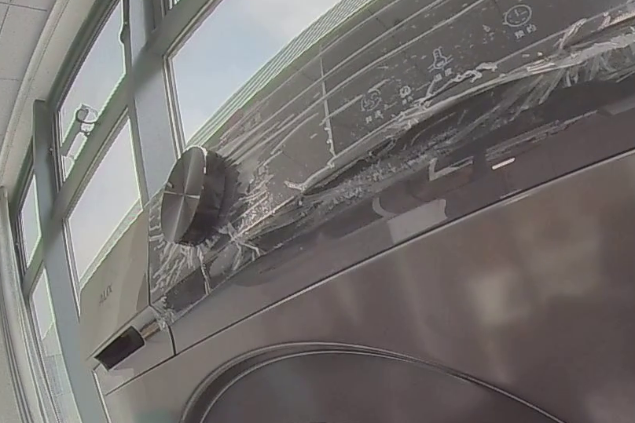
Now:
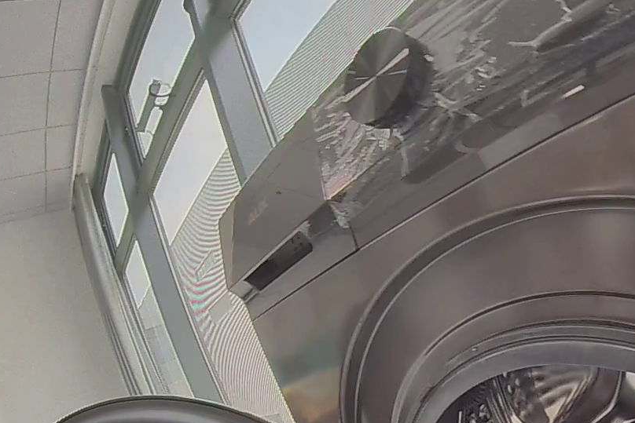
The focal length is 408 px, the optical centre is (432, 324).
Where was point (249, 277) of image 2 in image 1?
[99, 355]
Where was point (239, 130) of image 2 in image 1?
[153, 176]
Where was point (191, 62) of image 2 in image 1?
[119, 95]
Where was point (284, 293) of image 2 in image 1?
[126, 377]
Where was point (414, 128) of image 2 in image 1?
[213, 251]
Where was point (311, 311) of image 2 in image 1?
[146, 401]
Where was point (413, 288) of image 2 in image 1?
[221, 400]
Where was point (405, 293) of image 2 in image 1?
[215, 402]
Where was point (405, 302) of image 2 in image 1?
[216, 411]
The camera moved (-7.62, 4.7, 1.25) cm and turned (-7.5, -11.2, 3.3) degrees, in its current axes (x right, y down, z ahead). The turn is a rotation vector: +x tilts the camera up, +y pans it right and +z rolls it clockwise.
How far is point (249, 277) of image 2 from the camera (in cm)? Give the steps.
In image 1: (99, 355)
Lens distortion: too large to triangulate
Depth ≈ 38.0 cm
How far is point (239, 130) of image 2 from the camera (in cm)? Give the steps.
In image 1: (153, 176)
Lens distortion: too large to triangulate
Depth ≈ 126.3 cm
